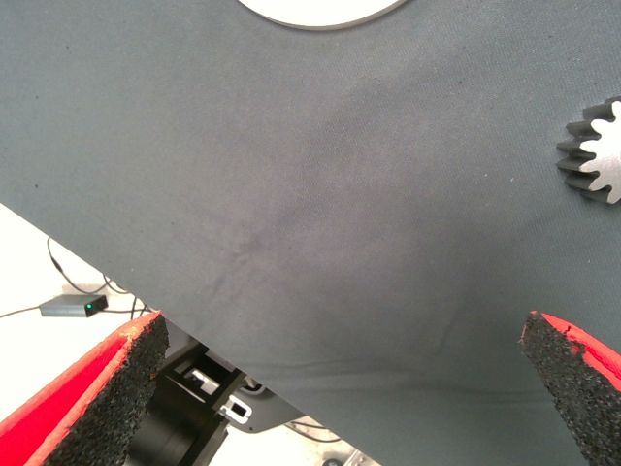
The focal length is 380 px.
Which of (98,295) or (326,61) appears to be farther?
(98,295)

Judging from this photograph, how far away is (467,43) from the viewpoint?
0.513 ft

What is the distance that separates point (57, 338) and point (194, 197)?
5.342ft

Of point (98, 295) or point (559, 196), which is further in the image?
point (98, 295)

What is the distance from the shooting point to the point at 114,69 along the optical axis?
0.644 ft

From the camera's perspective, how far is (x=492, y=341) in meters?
0.184

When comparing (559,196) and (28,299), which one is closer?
(559,196)

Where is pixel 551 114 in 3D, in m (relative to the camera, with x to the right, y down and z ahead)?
(0.100, -0.053, 0.155)

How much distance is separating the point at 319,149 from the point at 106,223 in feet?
0.450

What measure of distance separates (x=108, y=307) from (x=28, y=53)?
137.0 cm

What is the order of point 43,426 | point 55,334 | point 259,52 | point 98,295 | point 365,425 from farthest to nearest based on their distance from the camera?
point 55,334, point 98,295, point 365,425, point 259,52, point 43,426

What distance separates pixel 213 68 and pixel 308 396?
7.28 inches

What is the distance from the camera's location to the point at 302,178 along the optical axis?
18.7cm

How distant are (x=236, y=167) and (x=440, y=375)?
152mm

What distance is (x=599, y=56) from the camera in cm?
14.7

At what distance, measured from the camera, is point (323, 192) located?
0.187 meters

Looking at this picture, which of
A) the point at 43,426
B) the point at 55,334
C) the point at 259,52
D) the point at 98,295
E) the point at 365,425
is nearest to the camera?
the point at 43,426

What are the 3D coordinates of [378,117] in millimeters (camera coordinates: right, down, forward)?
(30, -56, 172)

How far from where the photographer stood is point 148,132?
201 mm

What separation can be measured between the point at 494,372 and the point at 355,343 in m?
0.071

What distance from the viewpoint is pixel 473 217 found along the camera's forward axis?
6.80 inches

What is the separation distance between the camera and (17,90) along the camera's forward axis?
214 millimetres

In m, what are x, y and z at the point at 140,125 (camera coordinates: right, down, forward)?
(-0.094, -0.062, 0.201)
